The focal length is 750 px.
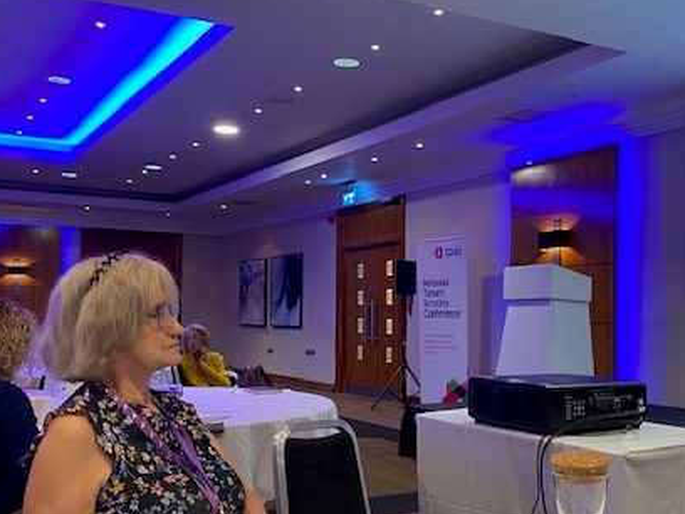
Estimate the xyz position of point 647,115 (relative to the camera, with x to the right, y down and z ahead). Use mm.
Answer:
(2680, -1247, 6567)

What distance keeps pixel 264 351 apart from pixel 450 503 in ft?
37.0

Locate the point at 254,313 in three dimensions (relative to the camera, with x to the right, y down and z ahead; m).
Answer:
(-1.66, 1.08, 14.47)

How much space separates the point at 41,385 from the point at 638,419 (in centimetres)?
350

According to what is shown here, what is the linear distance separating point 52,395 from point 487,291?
563 centimetres

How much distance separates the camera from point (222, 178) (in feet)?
39.2

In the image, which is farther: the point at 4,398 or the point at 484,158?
the point at 484,158

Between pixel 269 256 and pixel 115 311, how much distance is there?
488 inches

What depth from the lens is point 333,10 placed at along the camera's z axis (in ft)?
17.2

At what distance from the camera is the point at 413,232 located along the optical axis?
10.2 m

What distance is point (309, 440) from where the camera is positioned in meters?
2.02

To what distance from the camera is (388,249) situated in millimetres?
10634

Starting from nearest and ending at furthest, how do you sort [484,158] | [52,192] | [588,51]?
[588,51] → [484,158] → [52,192]

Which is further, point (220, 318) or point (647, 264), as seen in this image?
point (220, 318)

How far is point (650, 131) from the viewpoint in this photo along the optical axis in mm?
6631

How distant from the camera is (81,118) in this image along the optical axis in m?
9.77

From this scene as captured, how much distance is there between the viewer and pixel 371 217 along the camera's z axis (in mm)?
11031

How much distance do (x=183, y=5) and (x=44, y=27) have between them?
78.2 inches

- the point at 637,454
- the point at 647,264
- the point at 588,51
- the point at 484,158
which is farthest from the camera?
the point at 484,158

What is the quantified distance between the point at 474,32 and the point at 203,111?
3.25m

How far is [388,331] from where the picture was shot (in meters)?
10.3

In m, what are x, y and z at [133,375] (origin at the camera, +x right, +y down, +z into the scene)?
(-0.45, 0.26, 1.65)
